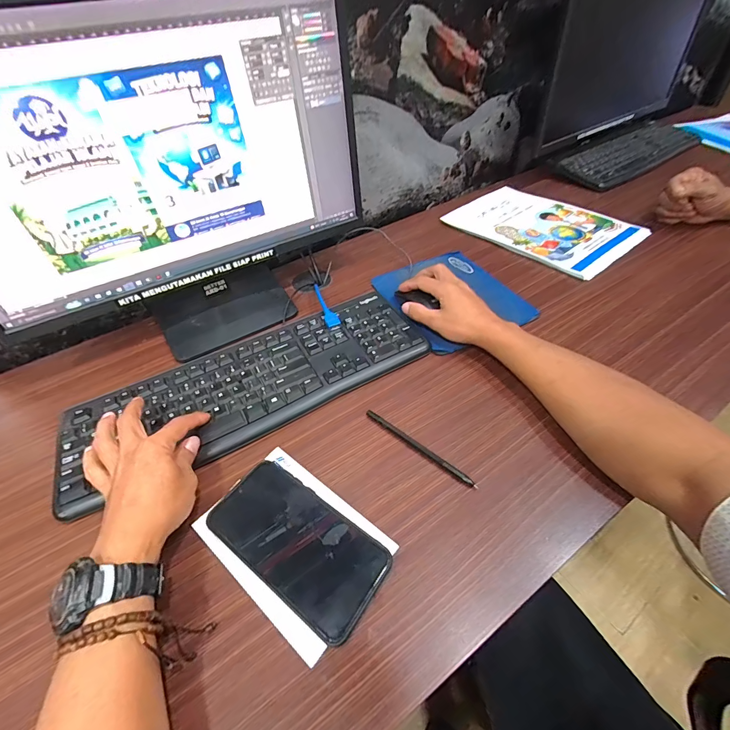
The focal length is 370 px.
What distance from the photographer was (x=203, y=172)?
1.452ft

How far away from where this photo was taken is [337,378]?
0.45 m

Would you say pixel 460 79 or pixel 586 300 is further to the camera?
pixel 460 79

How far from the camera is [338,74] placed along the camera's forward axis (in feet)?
1.50

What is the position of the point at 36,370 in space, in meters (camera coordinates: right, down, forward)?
(-0.476, 0.007, 0.530)

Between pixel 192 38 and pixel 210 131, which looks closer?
pixel 192 38

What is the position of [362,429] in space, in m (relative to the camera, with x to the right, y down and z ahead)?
(-0.002, 0.072, 0.409)

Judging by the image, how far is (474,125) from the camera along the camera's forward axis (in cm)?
78.0

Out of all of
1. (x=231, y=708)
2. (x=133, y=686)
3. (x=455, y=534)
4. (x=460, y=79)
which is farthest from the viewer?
(x=460, y=79)

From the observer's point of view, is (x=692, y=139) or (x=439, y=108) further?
(x=692, y=139)

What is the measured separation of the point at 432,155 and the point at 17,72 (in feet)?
2.11

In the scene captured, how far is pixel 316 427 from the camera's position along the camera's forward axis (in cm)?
41.1

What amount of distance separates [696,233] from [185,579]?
1004mm

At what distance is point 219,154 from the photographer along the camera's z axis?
44.2 centimetres

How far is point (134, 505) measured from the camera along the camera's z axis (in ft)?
0.96

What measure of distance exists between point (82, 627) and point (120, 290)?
1.251 feet

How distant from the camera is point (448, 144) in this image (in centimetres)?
76.3

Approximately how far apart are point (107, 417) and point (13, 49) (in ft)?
1.11

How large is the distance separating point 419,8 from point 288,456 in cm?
71.2

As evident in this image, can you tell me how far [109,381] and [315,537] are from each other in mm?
396

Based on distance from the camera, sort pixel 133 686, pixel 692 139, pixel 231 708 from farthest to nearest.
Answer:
1. pixel 692 139
2. pixel 231 708
3. pixel 133 686

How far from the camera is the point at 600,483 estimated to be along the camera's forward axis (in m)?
0.35

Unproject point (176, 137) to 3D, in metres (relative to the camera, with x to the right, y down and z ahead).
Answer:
(-0.213, -0.257, 0.412)
